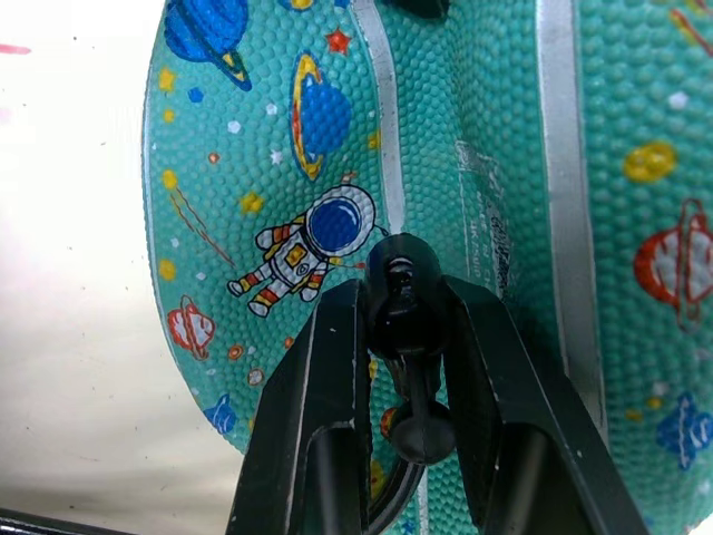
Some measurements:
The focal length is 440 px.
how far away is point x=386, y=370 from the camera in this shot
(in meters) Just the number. 0.099
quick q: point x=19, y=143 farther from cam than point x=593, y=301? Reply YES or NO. YES
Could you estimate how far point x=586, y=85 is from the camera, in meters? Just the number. 0.061
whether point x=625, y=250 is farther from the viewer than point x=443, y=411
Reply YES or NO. NO
